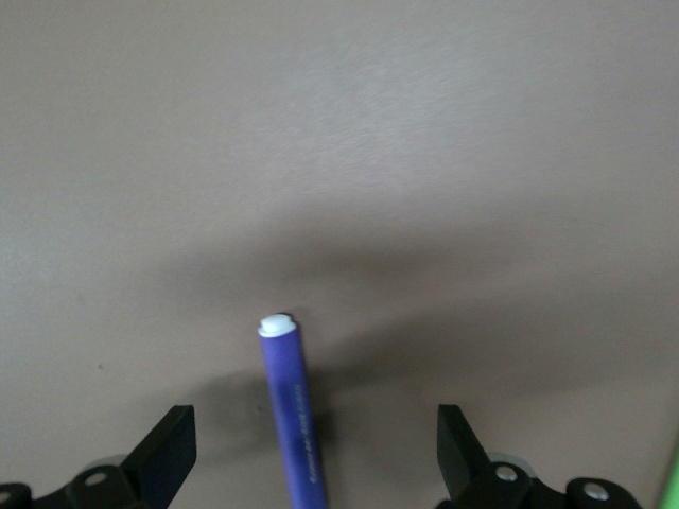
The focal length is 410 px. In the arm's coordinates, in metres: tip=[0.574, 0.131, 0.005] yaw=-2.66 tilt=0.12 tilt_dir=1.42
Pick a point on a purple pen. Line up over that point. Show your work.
Purple pen: at (292, 414)
Going straight down, the gripper lands at: (320, 400)
Error right in the image ≈ -0.009 m
Error up in the image ≈ -0.001 m
Image right, in the arm's axes = (cos(yaw), sin(yaw)) = (cos(-2.66), sin(-2.66)) = (-0.886, -0.463)
Image up, in the arm's axes = (-sin(yaw), cos(yaw)) = (0.463, -0.886)
Move = error right × image right + error up × image up = -0.009 × (-0.886, -0.463) + (-0.001) × (0.463, -0.886) = (0.008, 0.005) m
Target = tip + move = (0.574, 0.131) + (0.008, 0.005) = (0.582, 0.136) m
Length of the move = √(0.008² + 0.005²) = 0.009 m
Lined up already (within 0.02 m)? 0.009 < 0.02, so yes
